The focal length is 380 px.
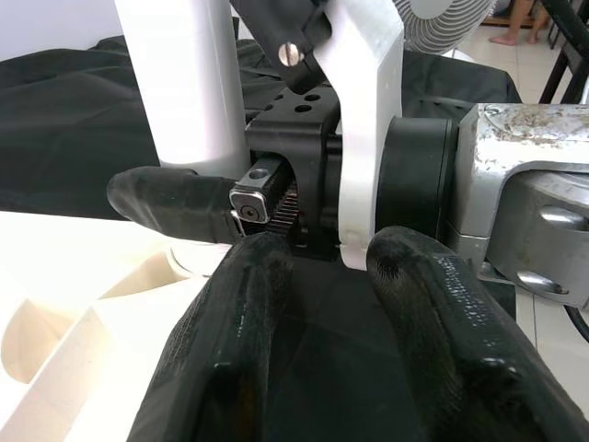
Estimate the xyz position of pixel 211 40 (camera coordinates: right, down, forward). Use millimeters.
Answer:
(-26, -54, 112)

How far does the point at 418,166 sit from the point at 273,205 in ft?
0.14

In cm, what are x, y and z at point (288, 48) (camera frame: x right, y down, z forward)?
(-0.2, -4.0, 8.7)

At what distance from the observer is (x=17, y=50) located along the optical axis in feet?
1.55

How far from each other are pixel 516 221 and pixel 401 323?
41 mm

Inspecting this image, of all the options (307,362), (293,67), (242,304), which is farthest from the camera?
(307,362)

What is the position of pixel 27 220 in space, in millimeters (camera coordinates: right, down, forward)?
(-138, 0, 190)

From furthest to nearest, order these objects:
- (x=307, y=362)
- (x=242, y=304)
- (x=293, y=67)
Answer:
(x=307, y=362) → (x=293, y=67) → (x=242, y=304)

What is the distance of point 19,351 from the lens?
0.18m

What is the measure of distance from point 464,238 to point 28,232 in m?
0.21

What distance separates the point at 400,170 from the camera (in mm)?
104

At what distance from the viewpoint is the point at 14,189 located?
0.29 m

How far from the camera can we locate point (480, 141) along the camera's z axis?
0.09m

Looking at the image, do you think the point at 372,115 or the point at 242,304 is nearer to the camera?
the point at 242,304

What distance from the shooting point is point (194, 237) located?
0.406 feet

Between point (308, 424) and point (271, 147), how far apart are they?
123mm

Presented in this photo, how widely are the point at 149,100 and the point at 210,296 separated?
81 millimetres

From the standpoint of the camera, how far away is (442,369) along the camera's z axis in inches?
2.38

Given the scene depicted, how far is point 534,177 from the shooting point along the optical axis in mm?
90

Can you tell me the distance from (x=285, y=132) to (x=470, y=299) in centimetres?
6.8

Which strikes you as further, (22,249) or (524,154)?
(22,249)

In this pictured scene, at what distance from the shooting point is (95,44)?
0.55 m
